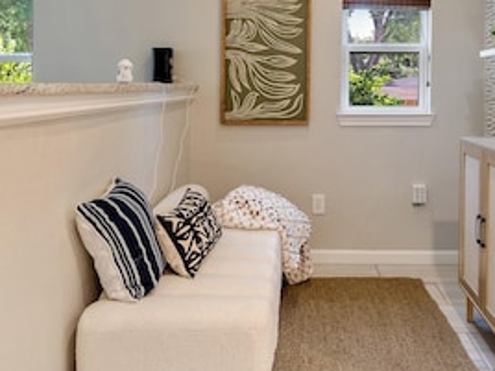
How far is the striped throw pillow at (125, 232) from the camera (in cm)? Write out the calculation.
Edges: (103, 191), (147, 296)
Real size ≈ 37.0 cm
Apparent size = √((147 − 103)² + (296 − 191)²) = 114 px
Focal length ≈ 590 px
Distance = focal length × real size ÷ apparent size = 590 × 37.0 ÷ 114 = 191.5 cm
